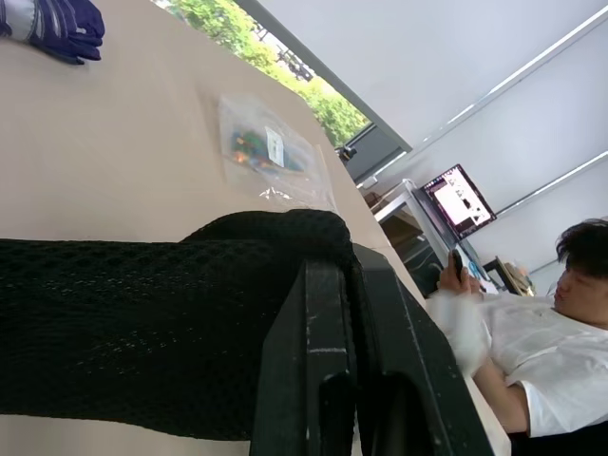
Let me know the depth of the spot at pixel [330, 259].
Answer: ~8.6 cm
What's the distance from my viewpoint to the spot at pixel [589, 381]?
Answer: ~77.4 cm
The spot at pixel [283, 215] or the spot at pixel [291, 165], farther from camera?
Answer: the spot at pixel [291, 165]
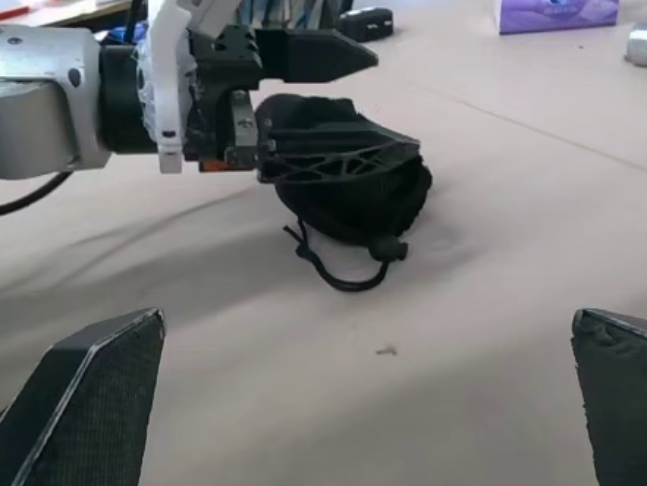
Let me know the depth of the spot at pixel [214, 112].
Answer: ~27.7 cm
What's the distance from my viewpoint to the spot at pixel [461, 272]?
Answer: ~28.6 cm
The spot at pixel [525, 127] or the spot at pixel [253, 34], farther from camera?
Answer: the spot at pixel [525, 127]
